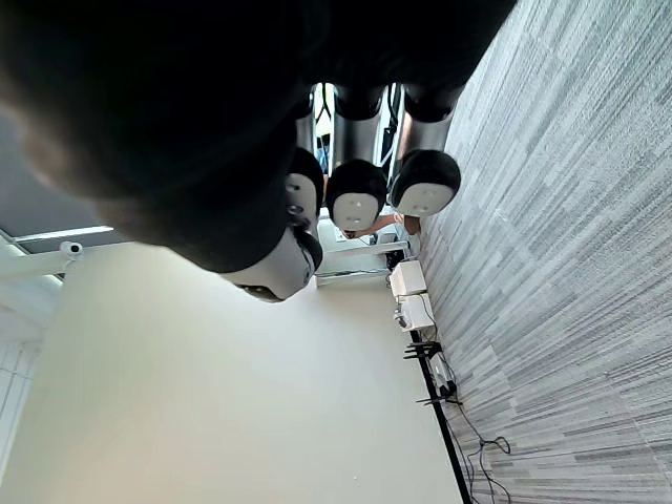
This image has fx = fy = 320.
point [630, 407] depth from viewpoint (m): 0.68
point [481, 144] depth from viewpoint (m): 1.04
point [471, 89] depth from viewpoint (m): 1.04
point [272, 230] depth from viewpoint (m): 0.08
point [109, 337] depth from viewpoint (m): 1.99
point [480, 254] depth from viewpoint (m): 1.14
